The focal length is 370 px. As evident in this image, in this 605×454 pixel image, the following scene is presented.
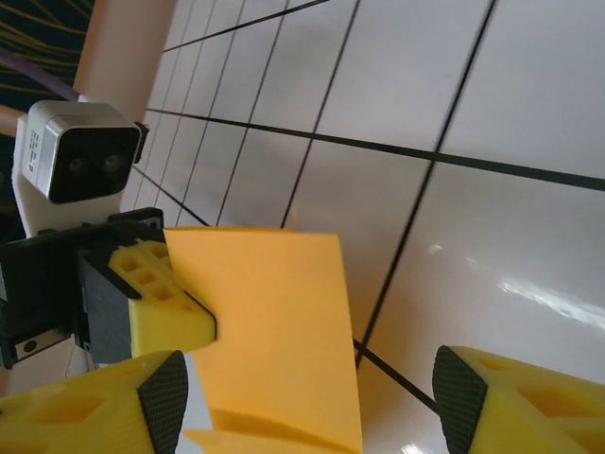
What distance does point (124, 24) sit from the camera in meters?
0.62

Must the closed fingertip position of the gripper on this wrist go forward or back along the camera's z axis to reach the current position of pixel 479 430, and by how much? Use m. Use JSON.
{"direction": "back", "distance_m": 0.023}

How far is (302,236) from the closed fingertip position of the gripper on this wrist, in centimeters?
5.0

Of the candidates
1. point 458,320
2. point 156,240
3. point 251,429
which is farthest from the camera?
point 156,240

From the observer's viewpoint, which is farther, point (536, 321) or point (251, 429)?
point (251, 429)

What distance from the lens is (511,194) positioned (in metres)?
0.14

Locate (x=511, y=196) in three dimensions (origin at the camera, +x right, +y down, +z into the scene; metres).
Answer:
(0.081, -0.013, 0.144)

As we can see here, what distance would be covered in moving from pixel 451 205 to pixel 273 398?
0.377 feet

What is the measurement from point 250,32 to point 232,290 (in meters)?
0.30

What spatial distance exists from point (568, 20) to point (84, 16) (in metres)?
0.70

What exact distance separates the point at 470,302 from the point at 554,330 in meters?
0.03

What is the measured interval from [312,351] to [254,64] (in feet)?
0.94

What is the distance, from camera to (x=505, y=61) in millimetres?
156

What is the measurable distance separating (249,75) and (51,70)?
1.463 feet

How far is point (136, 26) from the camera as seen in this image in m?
0.63

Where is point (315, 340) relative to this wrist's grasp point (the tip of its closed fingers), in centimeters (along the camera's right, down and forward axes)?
(0.3, 0.7, 4.9)

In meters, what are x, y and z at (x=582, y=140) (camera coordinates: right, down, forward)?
(0.098, -0.031, 0.128)

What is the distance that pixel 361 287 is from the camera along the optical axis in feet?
0.64

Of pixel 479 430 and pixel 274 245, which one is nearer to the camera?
pixel 479 430

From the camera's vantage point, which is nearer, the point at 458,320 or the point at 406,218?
the point at 458,320

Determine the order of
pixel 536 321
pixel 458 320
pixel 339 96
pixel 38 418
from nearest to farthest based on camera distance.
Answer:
pixel 38 418, pixel 536 321, pixel 458 320, pixel 339 96

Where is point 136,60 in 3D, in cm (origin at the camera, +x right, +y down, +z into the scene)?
(-28.9, -29.8, 64.6)

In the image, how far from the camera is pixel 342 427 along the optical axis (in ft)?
0.48

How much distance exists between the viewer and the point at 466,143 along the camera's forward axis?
0.533 feet

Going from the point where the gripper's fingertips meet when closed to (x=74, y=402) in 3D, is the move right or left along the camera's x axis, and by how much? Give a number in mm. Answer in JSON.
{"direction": "left", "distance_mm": 45}

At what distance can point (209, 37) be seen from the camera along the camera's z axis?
1.515ft

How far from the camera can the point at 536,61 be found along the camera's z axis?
5.74 inches
